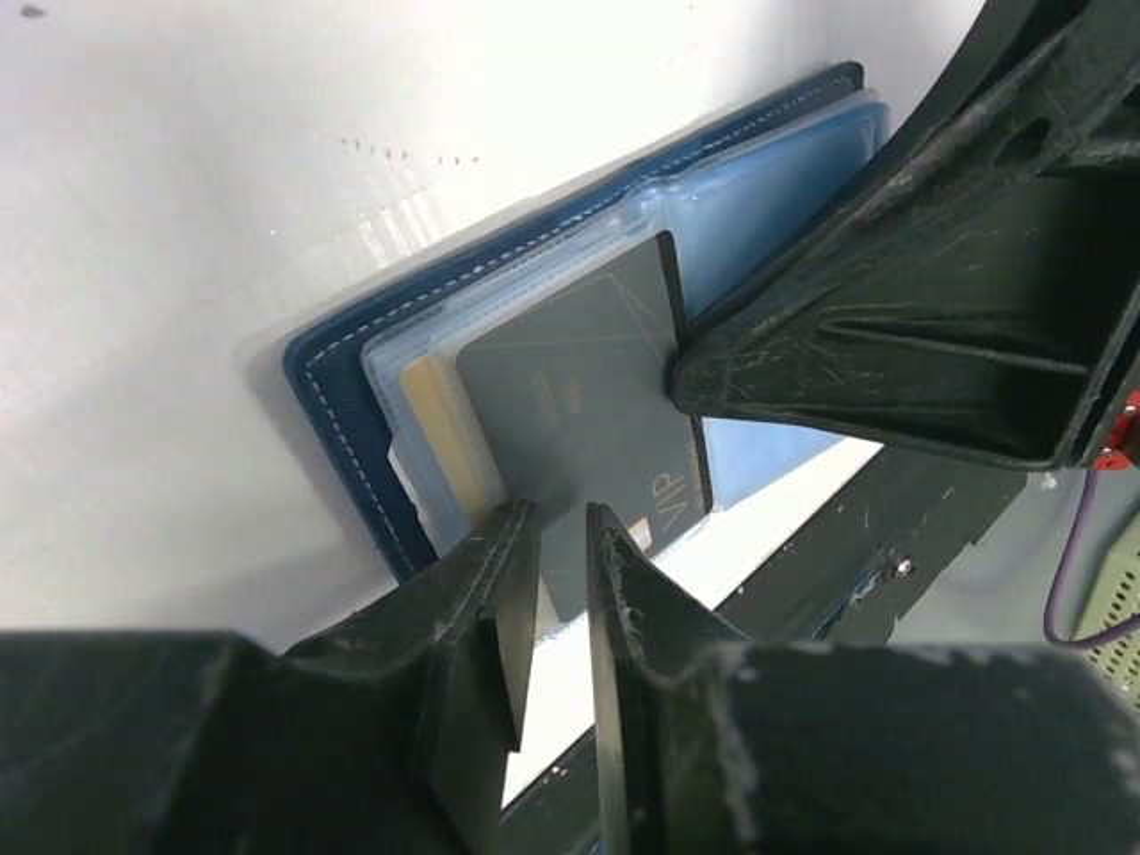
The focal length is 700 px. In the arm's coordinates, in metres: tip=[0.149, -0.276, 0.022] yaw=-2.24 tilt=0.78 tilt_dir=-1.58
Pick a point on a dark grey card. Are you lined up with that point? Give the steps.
Dark grey card: at (579, 423)
Where the gripper would land, going straight down: (539, 497)
Gap right in the image ~ 0.011 m
Gap up in the image ~ 0.015 m
Image right, in the arm's axes = (cos(yaw), sin(yaw)) = (cos(-2.24), sin(-2.24)) = (-0.620, -0.784)
Image up, in the arm's axes = (-sin(yaw), cos(yaw)) = (0.784, -0.620)
Move = gap right * image right + gap up * image up = 0.011 * (-0.620, -0.784) + 0.015 * (0.784, -0.620) = (0.005, -0.018) m
Goal = tip + move = (0.149, -0.276) + (0.005, -0.018) = (0.154, -0.294) m
Length of the move = sqrt(0.005**2 + (-0.018)**2) = 0.019 m
Lined up (within 0.02 m)? 0.019 < 0.02, so yes
